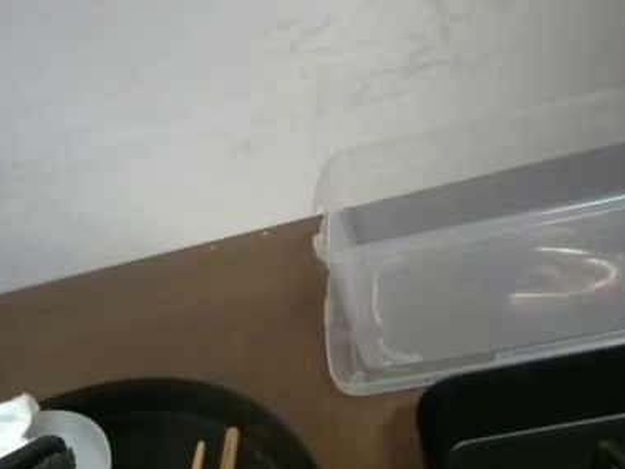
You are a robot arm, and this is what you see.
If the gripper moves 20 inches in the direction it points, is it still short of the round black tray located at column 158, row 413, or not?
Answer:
no
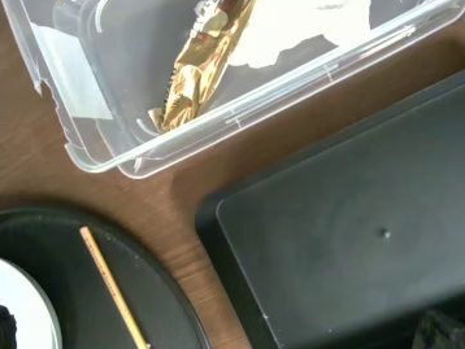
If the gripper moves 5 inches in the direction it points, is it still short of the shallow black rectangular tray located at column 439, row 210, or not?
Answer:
yes
